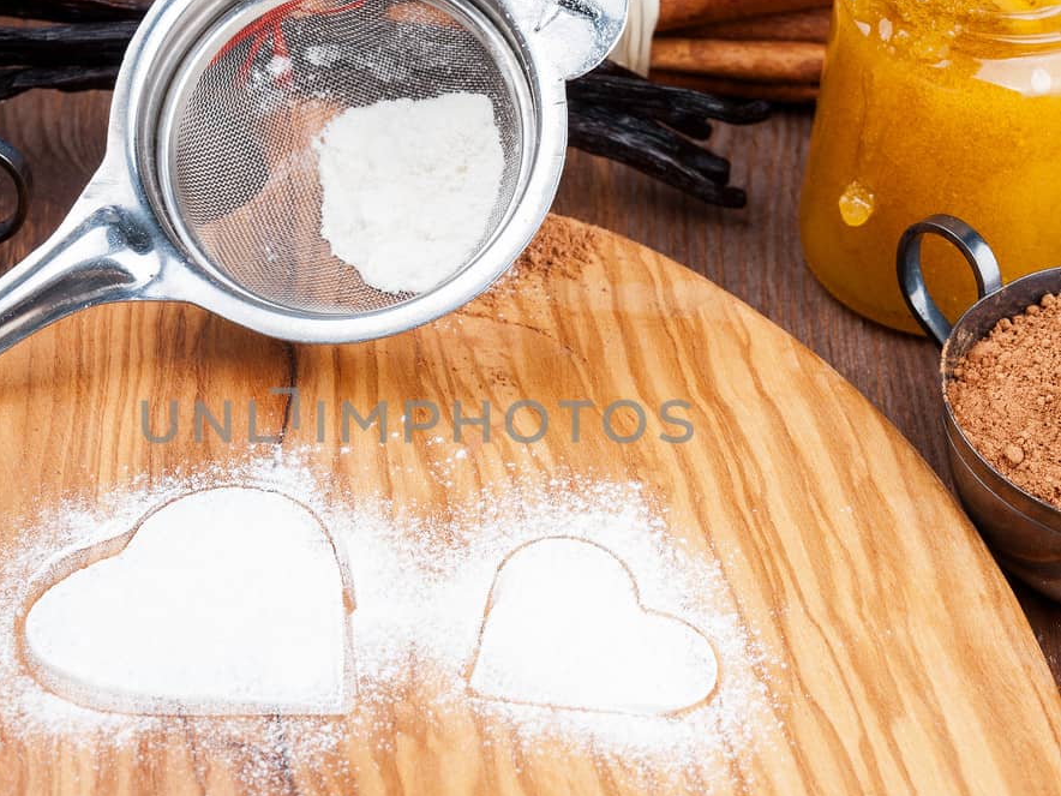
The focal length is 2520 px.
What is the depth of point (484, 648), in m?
0.41
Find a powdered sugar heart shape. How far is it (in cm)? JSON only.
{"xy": [202, 612], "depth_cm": 41.4}
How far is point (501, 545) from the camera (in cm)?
42.8
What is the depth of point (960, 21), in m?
0.44
